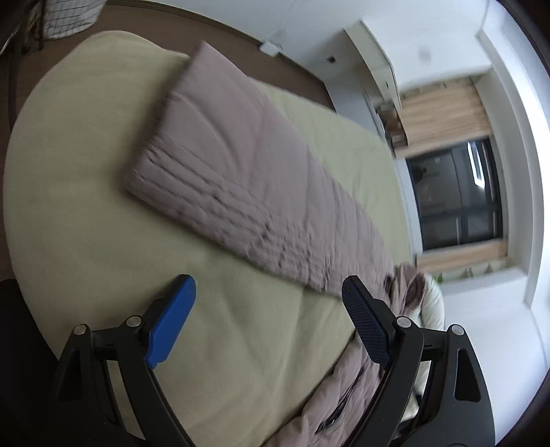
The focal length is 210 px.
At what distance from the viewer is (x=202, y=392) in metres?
0.093

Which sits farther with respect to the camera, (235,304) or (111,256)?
(235,304)

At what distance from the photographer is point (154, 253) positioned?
0.306 ft

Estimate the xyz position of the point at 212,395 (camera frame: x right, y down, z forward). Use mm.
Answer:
(-37, 105, 97)

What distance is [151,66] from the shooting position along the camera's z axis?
9.5 cm

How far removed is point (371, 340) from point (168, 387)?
0.105 meters

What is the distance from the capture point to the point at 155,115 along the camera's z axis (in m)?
0.098

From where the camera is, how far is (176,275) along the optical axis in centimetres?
10.1

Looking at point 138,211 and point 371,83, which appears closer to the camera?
point 138,211

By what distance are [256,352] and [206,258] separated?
0.250 ft

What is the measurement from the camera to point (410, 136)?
1857 millimetres

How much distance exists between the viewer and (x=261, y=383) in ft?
0.421

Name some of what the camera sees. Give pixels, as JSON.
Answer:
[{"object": "bed", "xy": [86, 206]}, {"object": "checked laundry basket", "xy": [68, 17]}, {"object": "dark window", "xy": [457, 192]}]

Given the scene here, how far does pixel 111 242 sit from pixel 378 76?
197.9 centimetres

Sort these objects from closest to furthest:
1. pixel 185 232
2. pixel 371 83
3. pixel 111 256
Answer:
pixel 111 256, pixel 185 232, pixel 371 83

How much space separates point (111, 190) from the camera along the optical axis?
0.079m

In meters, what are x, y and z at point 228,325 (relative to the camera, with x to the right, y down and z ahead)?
(-0.026, 0.061, 0.120)

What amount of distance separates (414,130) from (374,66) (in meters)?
0.968
